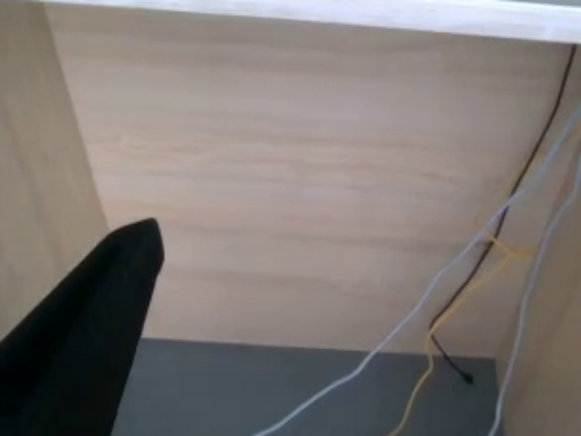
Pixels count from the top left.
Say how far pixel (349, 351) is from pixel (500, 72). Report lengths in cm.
68.1 centimetres
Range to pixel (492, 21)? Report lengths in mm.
245 millimetres
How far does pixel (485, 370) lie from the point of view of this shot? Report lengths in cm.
126.8 centimetres
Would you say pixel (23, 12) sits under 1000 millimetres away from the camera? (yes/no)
Yes
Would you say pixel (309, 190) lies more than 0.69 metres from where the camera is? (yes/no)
Yes
